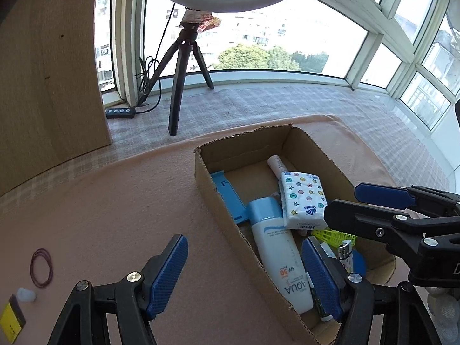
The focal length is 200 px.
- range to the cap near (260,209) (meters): 0.227
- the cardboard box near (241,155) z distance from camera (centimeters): 27.9
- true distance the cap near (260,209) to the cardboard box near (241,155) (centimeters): 9.2
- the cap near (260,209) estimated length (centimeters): 4.0
